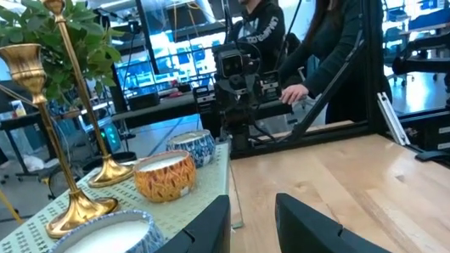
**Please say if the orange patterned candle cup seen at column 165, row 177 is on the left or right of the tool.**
Left

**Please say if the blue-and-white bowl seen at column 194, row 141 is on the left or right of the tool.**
Left

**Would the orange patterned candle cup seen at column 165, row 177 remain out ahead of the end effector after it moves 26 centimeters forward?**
No

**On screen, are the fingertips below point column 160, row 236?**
No

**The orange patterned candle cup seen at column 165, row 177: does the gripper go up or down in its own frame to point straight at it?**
Down

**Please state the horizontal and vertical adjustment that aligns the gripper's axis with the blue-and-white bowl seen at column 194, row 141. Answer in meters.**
Left 0.046 meters / down 0.040 meters

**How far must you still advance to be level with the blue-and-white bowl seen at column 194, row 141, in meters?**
~0.215 meters

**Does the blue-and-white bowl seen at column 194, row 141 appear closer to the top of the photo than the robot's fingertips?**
Yes

